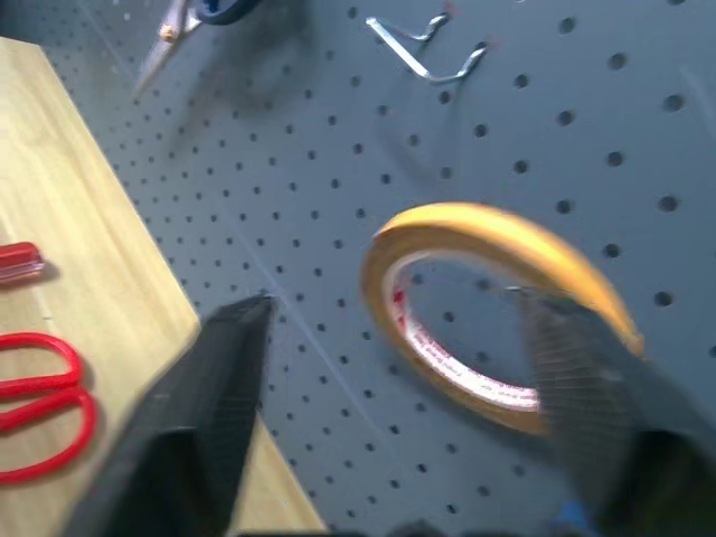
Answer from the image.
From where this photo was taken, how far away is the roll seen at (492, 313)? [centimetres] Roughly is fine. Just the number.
20
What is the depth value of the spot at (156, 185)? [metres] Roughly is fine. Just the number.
0.36
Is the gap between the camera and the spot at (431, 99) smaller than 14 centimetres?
No
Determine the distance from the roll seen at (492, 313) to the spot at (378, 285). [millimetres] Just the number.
54
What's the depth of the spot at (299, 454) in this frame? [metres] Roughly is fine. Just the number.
0.29
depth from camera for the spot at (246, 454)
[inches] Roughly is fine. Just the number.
3
